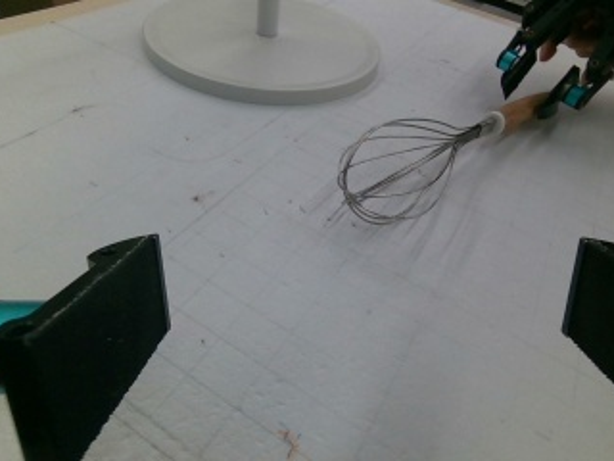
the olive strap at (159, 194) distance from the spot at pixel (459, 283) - No olive strap visible
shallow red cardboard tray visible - No
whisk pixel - (398, 173)
